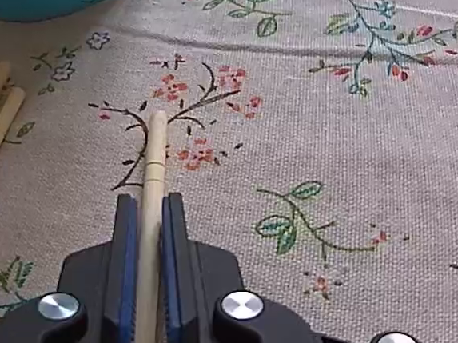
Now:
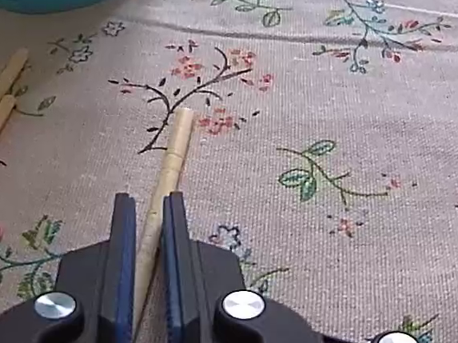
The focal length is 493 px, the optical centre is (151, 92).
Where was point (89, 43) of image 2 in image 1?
[72, 58]
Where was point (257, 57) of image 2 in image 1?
[247, 75]
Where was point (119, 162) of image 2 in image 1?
[92, 199]
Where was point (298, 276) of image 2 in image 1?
hidden
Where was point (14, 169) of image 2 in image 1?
out of view
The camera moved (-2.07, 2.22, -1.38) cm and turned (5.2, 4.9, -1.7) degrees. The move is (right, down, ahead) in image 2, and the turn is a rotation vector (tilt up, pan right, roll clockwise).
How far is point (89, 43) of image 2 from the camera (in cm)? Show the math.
In image 1: (72, 58)
Lens distortion: small
Corrected for the turn = (72, 58) rotated by (-5.2, -4.9, 1.7) degrees = (29, 100)
Disparity in x = 29 - 89 = -60 px
Pixels from centre = 29 - 151 = -122 px
Depth = (focal length * move right - pixels from centre * move ahead) / disparity = (493 * (-2.07) - (-122) * (-1.38)) / (-60) = (-1020.51 - 168.36) / (-60) = -1188.87 / (-60) = 19.8 cm
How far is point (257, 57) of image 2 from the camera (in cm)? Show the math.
In image 1: (247, 75)
Lens distortion: small
Corrected for the turn = (247, 75) rotated by (-5.2, -4.9, 1.7) degrees = (204, 122)
Disparity in y = 122 - 57 = 65 px
Pixels from centre = 122 - 92 = 30 px
Depth = (focal length * move down - pixels from centre * move ahead) / disparity = (493 * 2.22 - 30 * (-1.38)) / 65 = (1094.46 - (-41.4)) / 65 = 1135.86 / 65 = 17.5 cm
